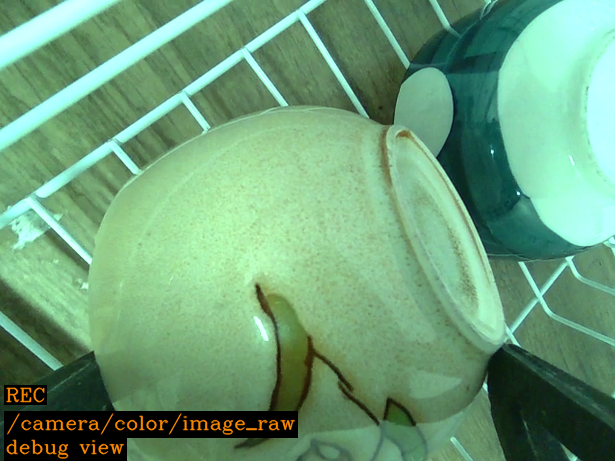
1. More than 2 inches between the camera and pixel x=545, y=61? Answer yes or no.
Yes.
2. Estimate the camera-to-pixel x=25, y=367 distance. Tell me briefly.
Maybe 6 inches.
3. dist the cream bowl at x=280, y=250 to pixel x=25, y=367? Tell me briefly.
Somewhere around 5 inches.
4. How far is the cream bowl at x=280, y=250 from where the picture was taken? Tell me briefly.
That's 3 inches.
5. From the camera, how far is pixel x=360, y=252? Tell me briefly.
It's about 3 inches away.
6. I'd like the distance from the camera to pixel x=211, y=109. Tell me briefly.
I'd estimate 6 inches.
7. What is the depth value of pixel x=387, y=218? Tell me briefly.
The camera is 3 inches from pixel x=387, y=218.
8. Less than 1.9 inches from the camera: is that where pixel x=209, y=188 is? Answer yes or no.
No.
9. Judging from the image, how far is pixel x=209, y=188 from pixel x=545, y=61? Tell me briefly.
It's about 4 inches.
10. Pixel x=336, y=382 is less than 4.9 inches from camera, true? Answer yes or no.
Yes.
